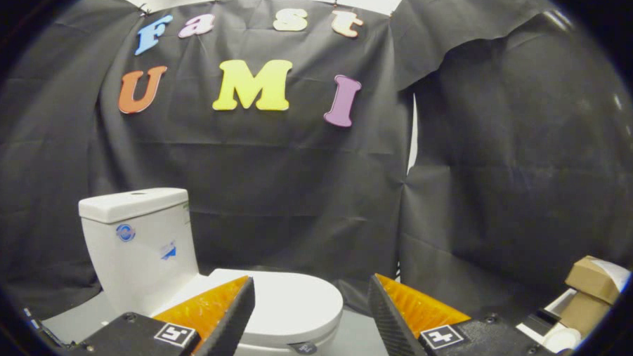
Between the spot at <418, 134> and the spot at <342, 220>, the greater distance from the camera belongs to the spot at <342, 220>.
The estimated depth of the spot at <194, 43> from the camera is 92cm.
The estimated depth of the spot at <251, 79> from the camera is 104cm.
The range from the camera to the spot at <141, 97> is 90cm.
